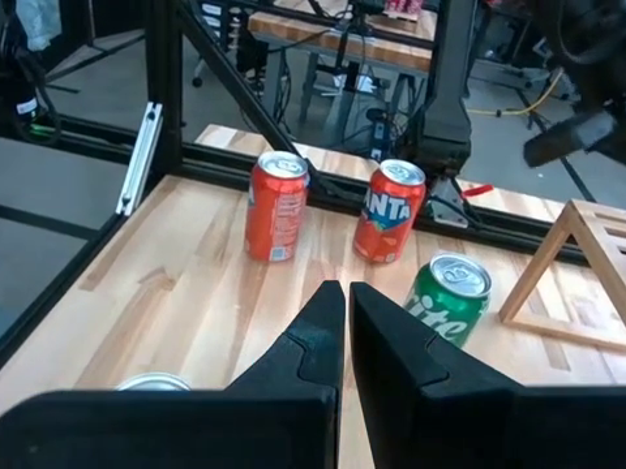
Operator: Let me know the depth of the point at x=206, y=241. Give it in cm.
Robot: 52.4 centimetres from the camera.
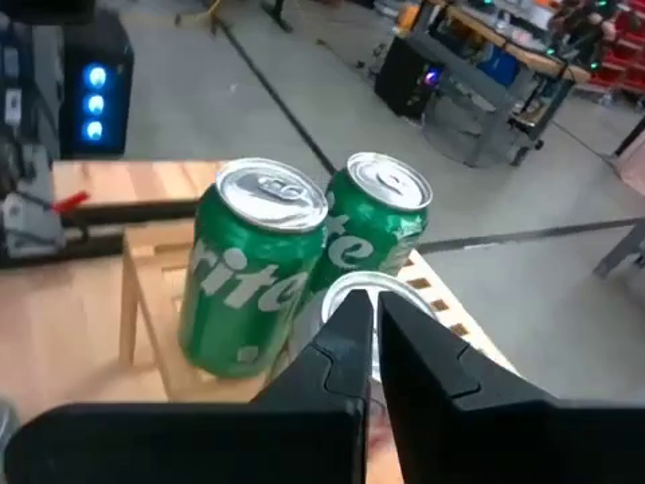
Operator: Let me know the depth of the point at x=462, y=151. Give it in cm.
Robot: 331.3 centimetres from the camera.
